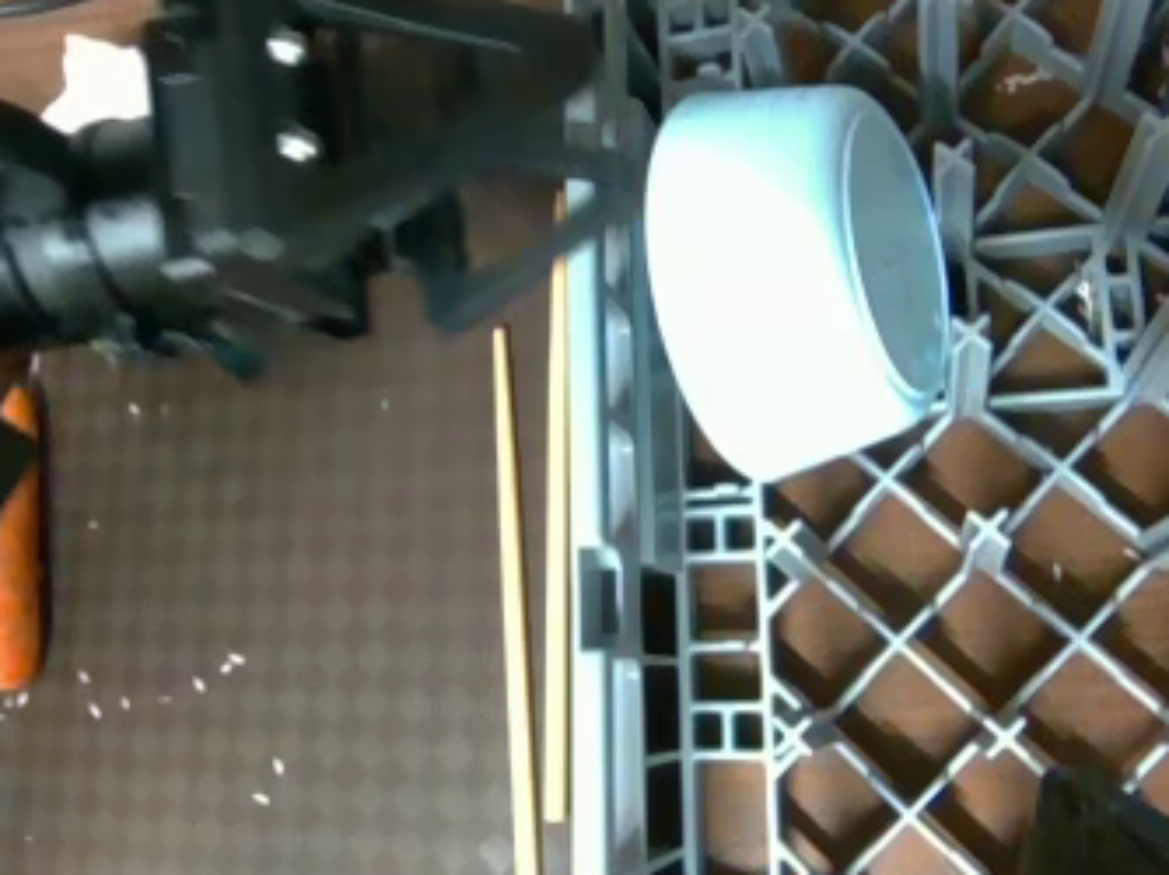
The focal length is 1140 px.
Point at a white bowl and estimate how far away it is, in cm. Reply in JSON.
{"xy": [796, 278], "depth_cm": 28.8}
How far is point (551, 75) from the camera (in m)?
0.24
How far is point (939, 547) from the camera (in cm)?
38.0
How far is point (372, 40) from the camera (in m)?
0.25
